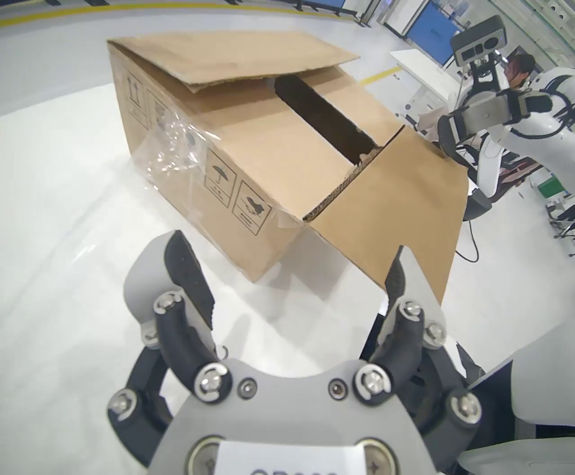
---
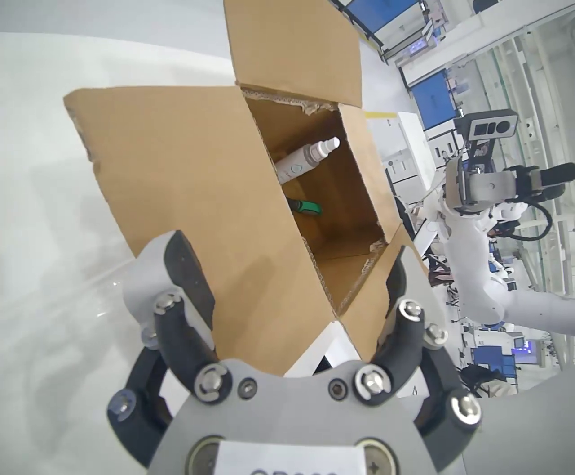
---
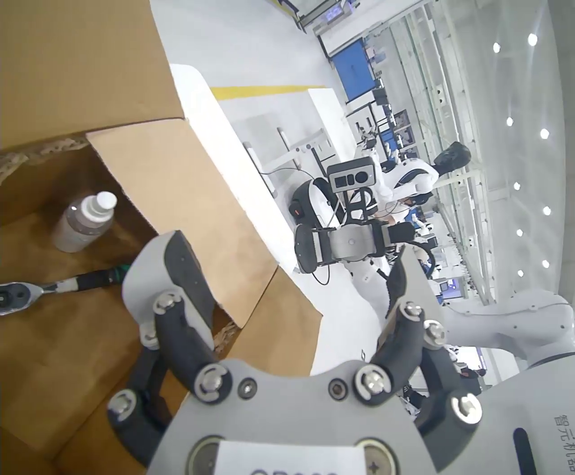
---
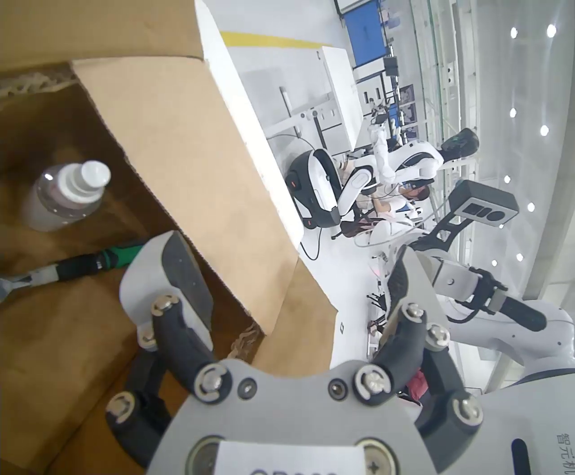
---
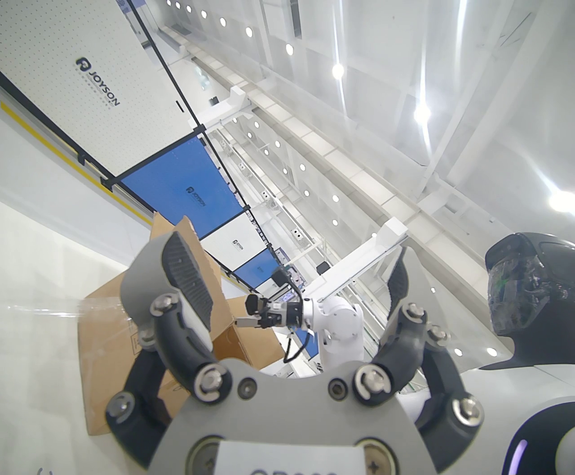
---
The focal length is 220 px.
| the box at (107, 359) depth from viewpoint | 32.8 cm. |
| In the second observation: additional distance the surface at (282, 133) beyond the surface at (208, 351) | 26.2 cm. |
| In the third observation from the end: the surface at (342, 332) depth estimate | 228.8 cm. |
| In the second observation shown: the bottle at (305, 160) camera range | 34.4 cm. |
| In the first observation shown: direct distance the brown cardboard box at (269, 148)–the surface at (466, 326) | 180.9 cm. |
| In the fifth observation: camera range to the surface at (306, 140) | 690.4 cm. |
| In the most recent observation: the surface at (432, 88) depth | 402.5 cm. |
